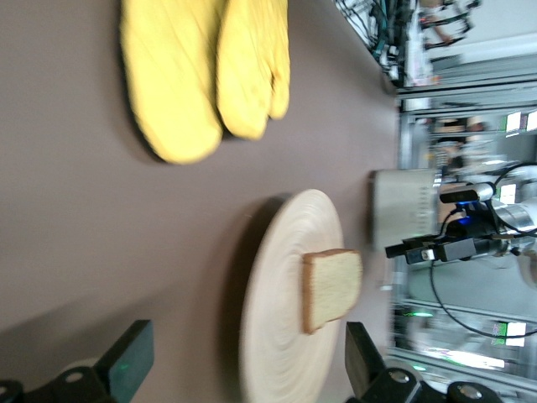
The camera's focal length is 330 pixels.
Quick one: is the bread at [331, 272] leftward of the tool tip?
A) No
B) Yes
A
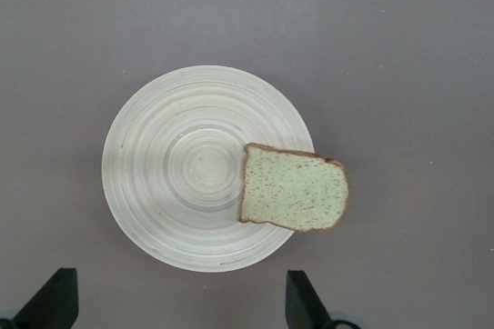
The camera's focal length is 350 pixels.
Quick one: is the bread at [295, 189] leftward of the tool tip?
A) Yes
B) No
B
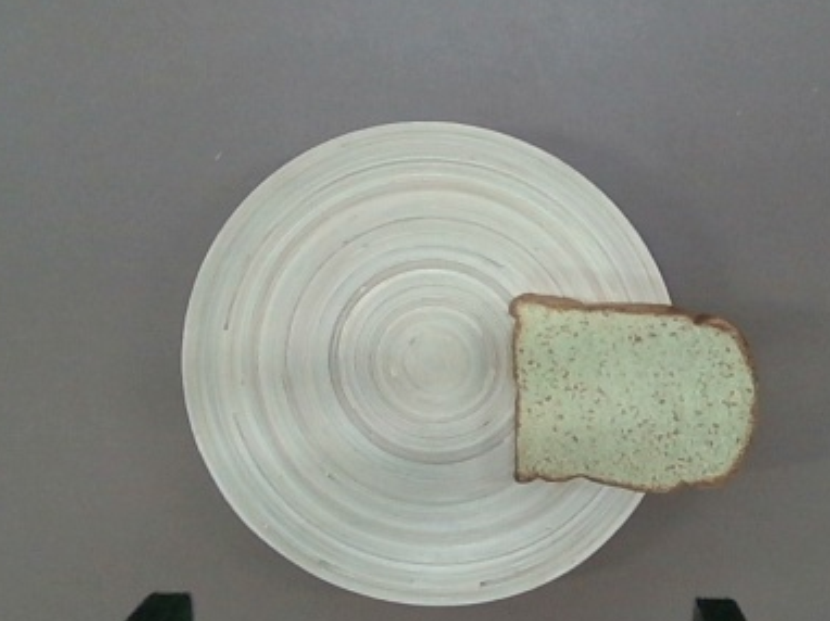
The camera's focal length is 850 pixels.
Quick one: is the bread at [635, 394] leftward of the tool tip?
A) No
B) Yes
A
